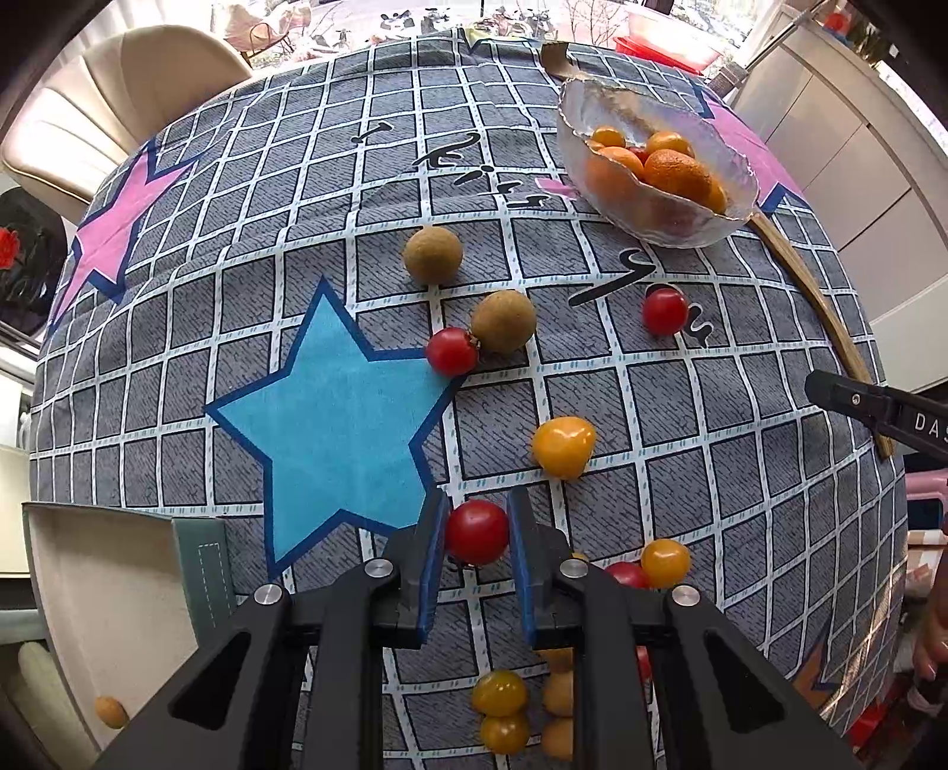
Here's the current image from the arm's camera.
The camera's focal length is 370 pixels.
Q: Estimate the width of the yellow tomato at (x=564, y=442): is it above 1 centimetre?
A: yes
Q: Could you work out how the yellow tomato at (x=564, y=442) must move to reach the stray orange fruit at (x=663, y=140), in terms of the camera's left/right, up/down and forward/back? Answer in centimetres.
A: 8.5 right; 18.1 up; 3.2 forward
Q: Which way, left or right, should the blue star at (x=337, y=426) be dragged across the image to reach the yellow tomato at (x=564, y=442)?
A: right
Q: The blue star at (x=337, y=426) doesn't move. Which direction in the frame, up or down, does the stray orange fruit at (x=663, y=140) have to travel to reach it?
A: down
